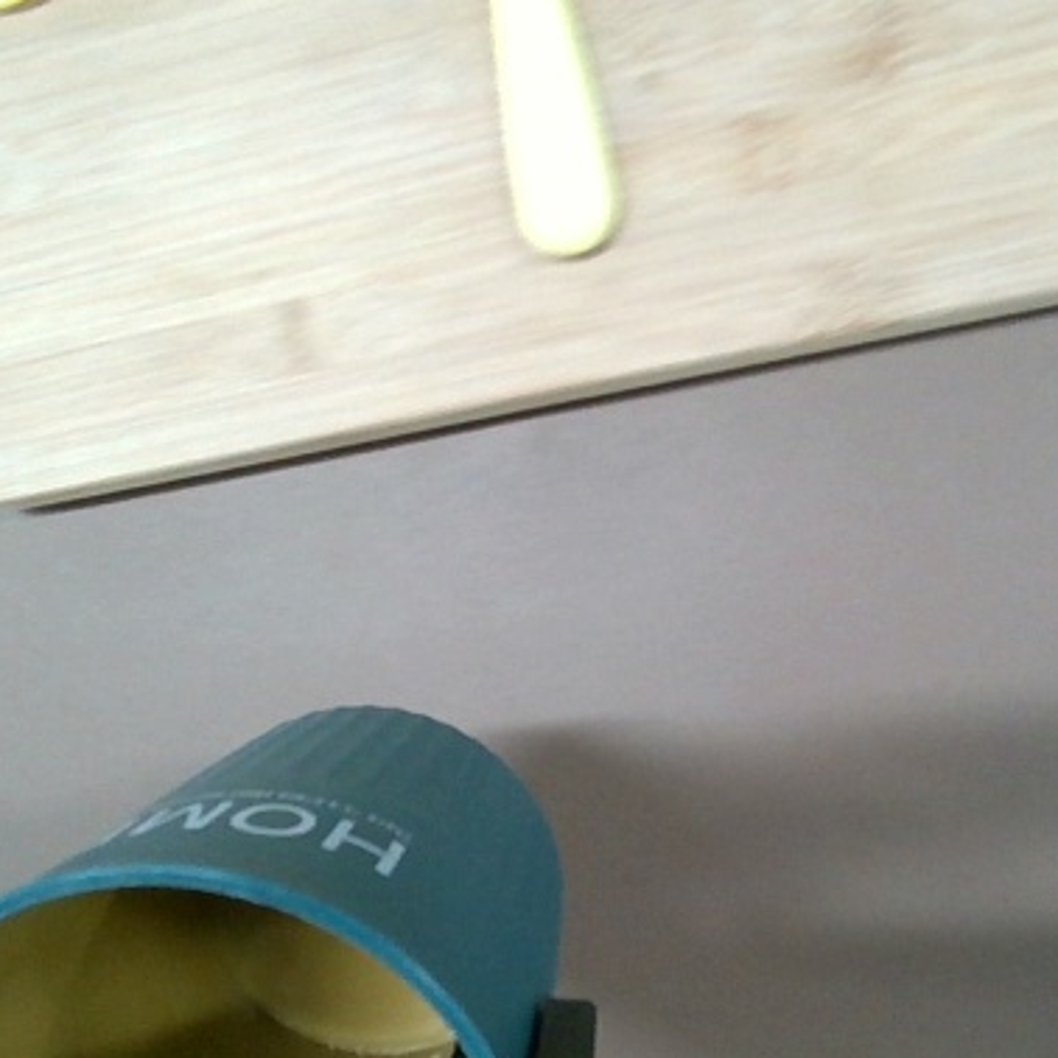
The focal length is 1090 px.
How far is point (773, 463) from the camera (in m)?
0.278
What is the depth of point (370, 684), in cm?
29.5
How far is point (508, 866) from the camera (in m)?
0.164
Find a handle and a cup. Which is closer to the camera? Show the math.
Handle: pixel (555, 127), depth ≈ 26.0 cm
Cup: pixel (270, 961), depth ≈ 20.9 cm
Comparison: 20.9 < 26.0
Closer: cup
